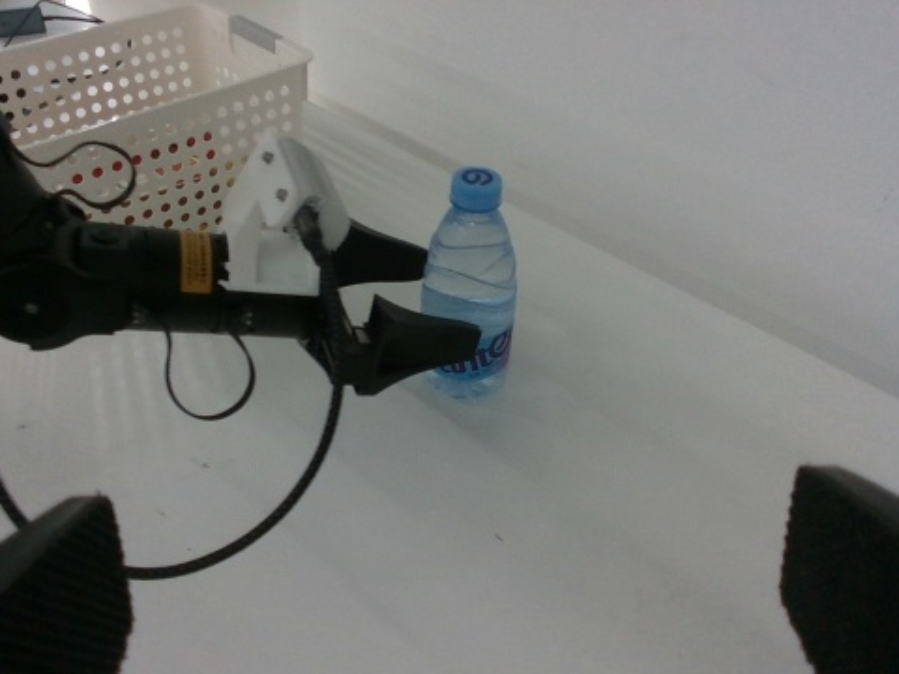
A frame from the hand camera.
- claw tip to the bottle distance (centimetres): 43
